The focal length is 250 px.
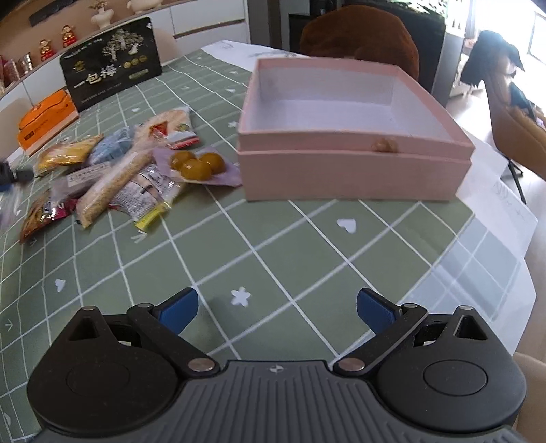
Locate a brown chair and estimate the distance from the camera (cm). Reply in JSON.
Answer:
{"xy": [361, 37], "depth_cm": 69.1}

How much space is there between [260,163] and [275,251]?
65 millimetres

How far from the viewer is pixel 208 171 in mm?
209

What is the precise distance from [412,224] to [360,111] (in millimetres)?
188

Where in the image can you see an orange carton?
(46, 117)

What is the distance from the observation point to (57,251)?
191mm

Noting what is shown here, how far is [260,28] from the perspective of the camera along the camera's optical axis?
8.158ft

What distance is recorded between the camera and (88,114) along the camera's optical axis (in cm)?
39.4

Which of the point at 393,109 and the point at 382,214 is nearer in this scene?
the point at 382,214

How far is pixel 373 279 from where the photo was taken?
0.167 m

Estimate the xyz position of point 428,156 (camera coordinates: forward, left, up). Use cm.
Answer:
(16.7, -11.9, 5.7)

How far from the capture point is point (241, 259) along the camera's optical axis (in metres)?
0.182

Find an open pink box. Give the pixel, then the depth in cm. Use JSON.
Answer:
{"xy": [345, 136], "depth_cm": 16.1}

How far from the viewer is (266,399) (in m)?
0.044

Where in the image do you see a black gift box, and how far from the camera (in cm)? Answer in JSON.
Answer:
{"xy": [111, 79], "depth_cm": 41.3}

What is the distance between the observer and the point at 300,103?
309mm

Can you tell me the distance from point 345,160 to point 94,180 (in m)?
0.257

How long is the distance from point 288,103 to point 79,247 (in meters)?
0.304

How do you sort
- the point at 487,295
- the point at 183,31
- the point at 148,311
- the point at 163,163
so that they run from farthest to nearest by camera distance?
the point at 183,31 → the point at 163,163 → the point at 487,295 → the point at 148,311

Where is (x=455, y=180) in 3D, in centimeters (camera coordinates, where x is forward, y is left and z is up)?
(18.1, -15.8, 4.4)

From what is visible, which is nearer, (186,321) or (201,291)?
(186,321)
